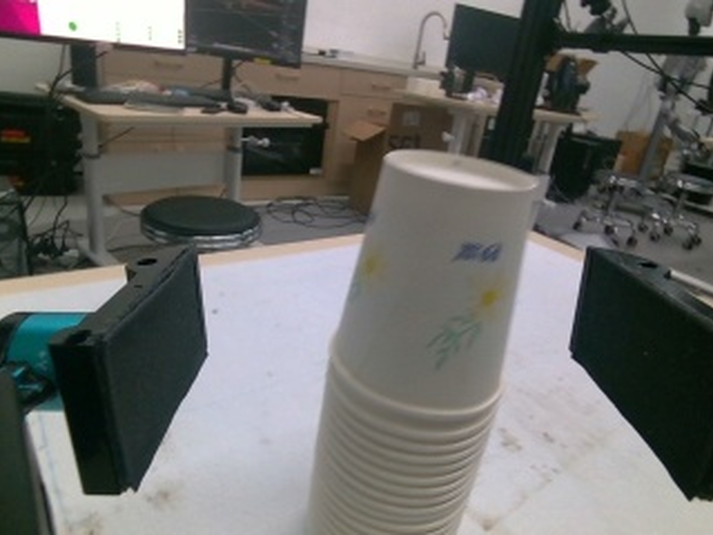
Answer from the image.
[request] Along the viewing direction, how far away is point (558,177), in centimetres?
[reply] 371.3
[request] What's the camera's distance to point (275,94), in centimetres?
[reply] 257.7
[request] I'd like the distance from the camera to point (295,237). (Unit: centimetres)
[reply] 231.6
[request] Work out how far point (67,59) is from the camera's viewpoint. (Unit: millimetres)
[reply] 1507
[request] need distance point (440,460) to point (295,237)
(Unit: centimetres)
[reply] 217.2
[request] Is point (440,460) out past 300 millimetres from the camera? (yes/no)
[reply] No
